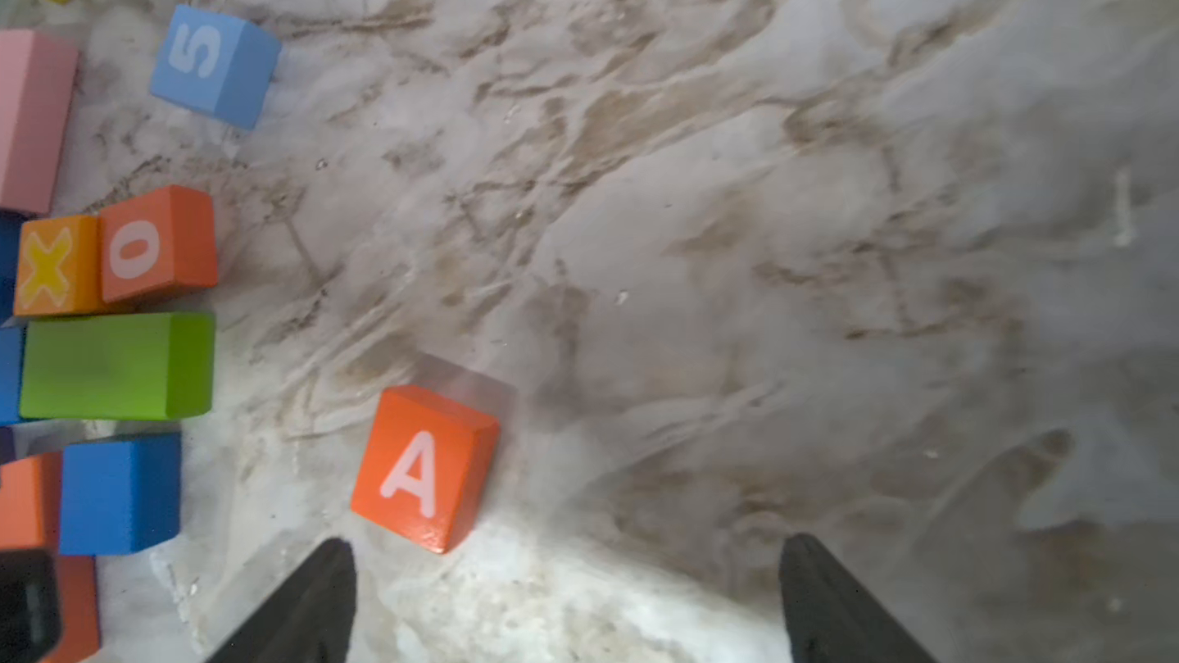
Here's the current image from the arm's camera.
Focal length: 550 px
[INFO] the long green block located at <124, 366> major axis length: 61 mm.
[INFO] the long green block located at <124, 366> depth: 164 mm.
